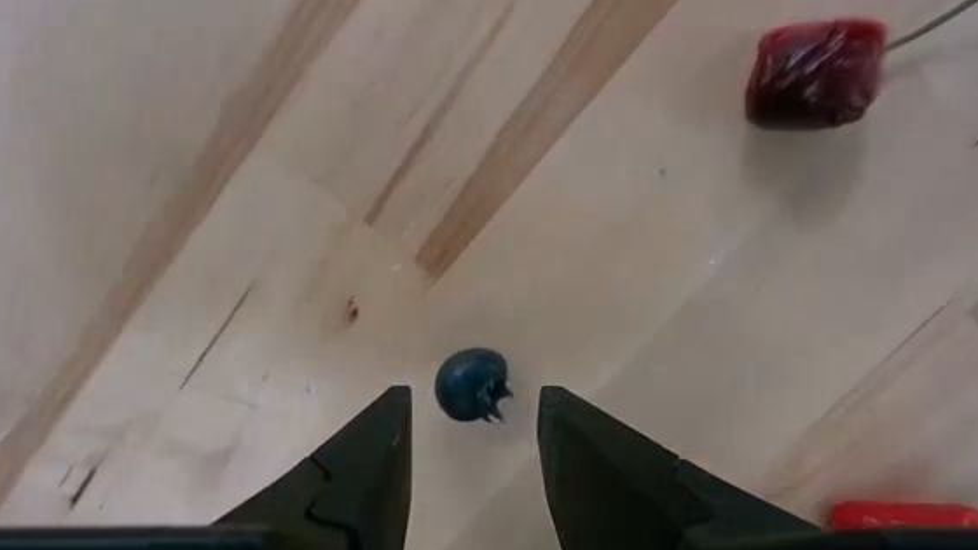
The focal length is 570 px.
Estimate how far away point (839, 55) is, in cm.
9.0
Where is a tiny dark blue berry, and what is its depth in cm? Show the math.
Position in the image: (472, 383)
Edges: (473, 348), (473, 421)
Span in the image = 421 - 348 = 73 px
True span ≈ 1.5 cm
Distance = focal length · true span / span in the image = 570 · 1.5 / 73 = 11.7 cm
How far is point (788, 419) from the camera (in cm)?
12.9
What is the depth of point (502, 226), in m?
0.112
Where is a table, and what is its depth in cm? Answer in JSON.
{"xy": [133, 206], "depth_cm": 10.7}
